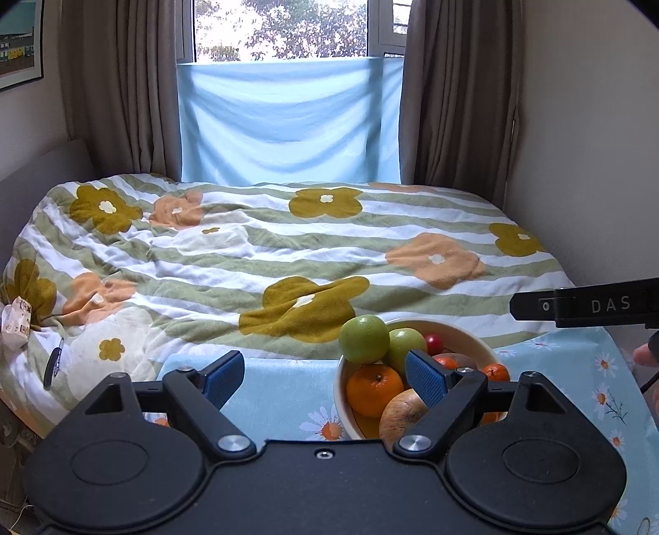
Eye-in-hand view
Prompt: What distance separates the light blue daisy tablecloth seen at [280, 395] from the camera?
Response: 33.2 centimeters or so.

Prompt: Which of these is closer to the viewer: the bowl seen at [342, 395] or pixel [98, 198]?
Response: The bowl seen at [342, 395] is closer to the camera.

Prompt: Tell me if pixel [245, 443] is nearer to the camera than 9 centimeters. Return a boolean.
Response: True

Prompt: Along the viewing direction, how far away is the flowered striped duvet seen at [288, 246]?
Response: It's about 91.7 centimeters away.

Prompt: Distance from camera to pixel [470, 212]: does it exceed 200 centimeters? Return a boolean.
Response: False

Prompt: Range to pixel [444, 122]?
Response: It's about 121.5 centimeters away.

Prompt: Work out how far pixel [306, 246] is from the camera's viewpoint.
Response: Depth: 91.4 centimeters.

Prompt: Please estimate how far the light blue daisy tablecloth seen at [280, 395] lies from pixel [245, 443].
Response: roughly 28.7 centimeters

